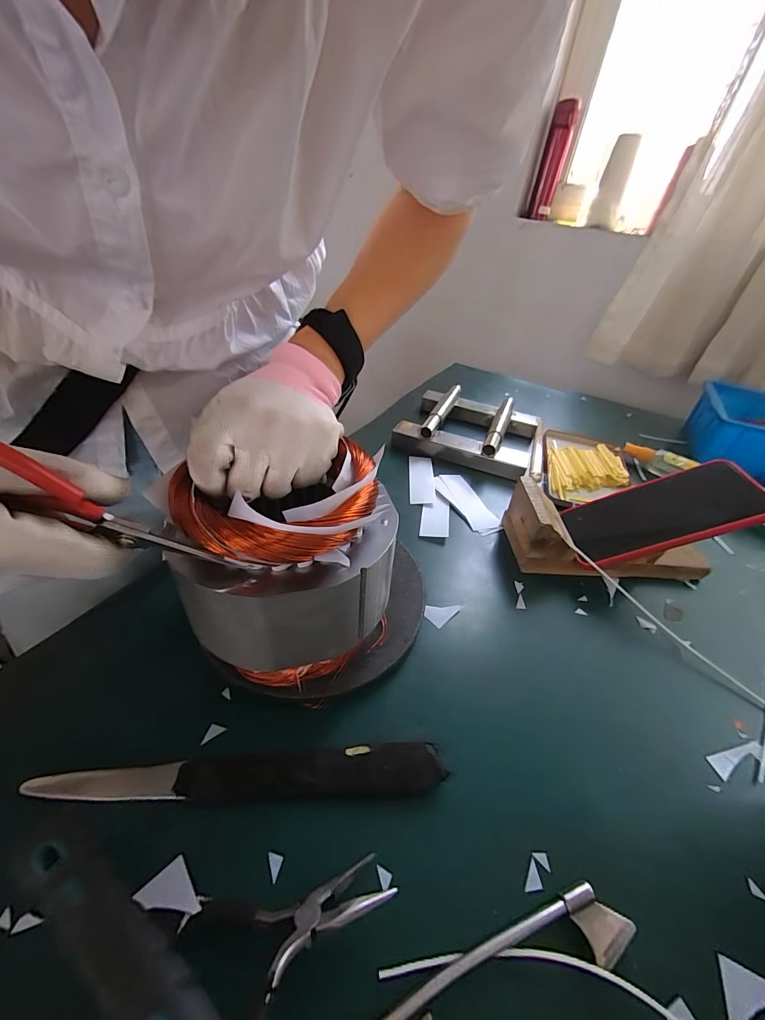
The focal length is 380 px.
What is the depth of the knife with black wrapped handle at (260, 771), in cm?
23.2
